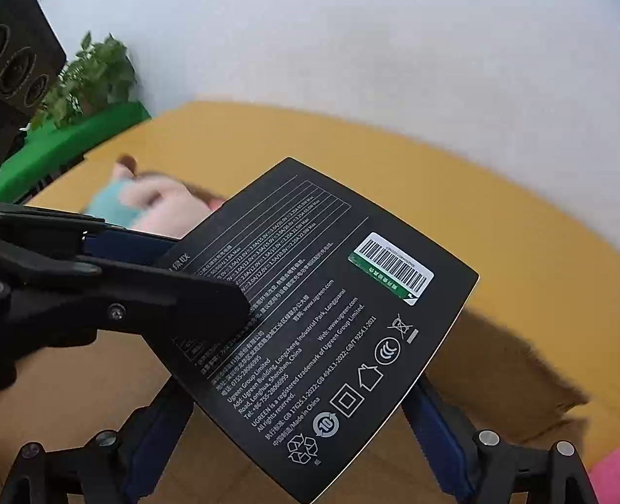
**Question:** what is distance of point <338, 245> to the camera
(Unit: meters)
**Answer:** Around 0.133 meters.

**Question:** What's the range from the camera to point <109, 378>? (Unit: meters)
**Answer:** Somewhere near 0.202 meters.

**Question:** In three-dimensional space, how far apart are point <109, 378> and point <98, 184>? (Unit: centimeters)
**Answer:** roughly 41.3 centimeters

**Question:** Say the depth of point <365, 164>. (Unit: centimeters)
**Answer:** Close to 47.3 centimeters.

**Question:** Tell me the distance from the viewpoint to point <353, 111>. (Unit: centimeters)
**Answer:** 61.1 centimeters, roughly.

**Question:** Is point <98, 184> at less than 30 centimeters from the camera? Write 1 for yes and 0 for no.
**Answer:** 0

